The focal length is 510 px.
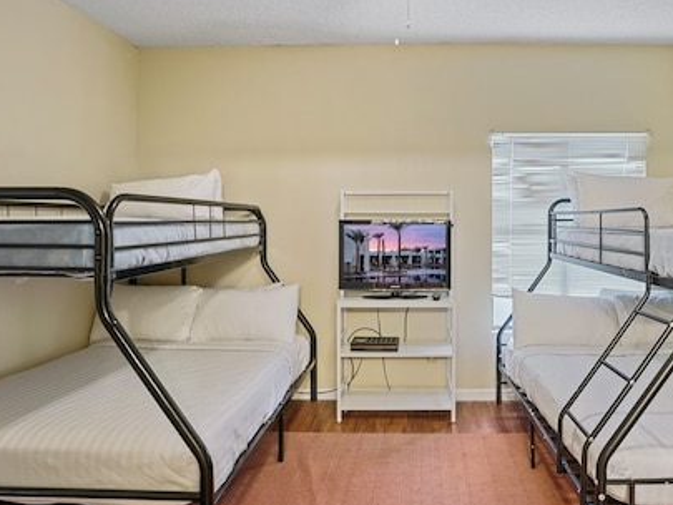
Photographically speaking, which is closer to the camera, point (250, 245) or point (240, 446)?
point (240, 446)

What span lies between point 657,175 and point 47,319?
3.81m

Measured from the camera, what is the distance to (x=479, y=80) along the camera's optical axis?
333 centimetres

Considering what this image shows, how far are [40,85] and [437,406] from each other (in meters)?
2.84

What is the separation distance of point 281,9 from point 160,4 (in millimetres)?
657

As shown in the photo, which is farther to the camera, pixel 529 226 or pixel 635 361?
pixel 529 226

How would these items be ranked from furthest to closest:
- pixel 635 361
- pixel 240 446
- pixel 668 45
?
pixel 668 45 → pixel 635 361 → pixel 240 446

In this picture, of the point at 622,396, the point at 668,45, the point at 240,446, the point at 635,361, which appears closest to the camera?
the point at 622,396

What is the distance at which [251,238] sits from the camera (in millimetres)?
3355

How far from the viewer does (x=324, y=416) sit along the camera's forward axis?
333cm

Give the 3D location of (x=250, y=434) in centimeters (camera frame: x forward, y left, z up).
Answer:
(219, 33, -73)

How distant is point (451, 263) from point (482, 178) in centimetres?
63

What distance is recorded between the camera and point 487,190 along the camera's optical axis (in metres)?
3.37

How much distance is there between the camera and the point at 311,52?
349 cm

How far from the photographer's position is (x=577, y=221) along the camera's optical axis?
292 centimetres

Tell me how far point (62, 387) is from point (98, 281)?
40.4 inches

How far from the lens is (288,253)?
3.61 metres

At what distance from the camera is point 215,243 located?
2701mm

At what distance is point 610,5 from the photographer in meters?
2.57

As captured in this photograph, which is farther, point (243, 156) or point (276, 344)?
point (243, 156)

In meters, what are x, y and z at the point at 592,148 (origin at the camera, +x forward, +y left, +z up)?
(3.27, -1.76, 0.71)

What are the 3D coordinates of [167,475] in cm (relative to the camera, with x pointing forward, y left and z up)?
(171, 50, -68)

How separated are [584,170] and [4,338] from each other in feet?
11.3
